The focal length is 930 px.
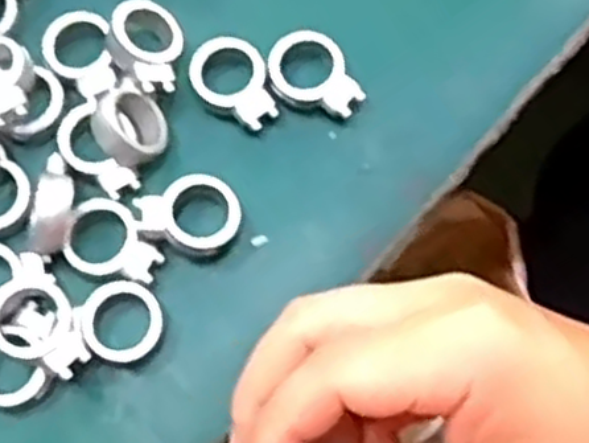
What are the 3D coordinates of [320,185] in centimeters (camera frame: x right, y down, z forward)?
(0.9, -1.2, 32.5)

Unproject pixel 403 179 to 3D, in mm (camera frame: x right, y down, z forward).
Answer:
(38, -15, 326)

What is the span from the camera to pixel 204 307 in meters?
0.31

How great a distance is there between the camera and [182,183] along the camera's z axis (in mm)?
309

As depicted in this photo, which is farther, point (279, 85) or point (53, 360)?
point (279, 85)

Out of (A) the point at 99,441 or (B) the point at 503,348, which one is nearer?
(B) the point at 503,348

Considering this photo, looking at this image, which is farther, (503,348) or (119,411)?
(119,411)

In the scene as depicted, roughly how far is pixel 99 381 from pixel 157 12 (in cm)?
12.9

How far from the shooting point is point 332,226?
321 millimetres

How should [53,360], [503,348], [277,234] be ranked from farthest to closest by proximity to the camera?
[277,234] → [53,360] → [503,348]

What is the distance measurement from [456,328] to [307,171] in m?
0.10

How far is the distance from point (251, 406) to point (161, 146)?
10.1 cm

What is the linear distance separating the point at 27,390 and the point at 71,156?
8.0 centimetres

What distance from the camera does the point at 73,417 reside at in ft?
0.98

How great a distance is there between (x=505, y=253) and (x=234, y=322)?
28.3 centimetres

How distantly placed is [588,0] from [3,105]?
212mm

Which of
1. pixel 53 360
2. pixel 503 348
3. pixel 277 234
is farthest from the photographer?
pixel 277 234

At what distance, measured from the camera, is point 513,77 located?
1.109 feet

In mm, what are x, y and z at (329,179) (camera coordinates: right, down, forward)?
(12, -15, 325)

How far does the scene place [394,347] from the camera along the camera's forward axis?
0.779 ft

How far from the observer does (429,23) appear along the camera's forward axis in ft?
1.13

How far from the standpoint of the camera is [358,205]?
0.32 meters

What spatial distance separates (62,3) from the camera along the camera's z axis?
343 millimetres
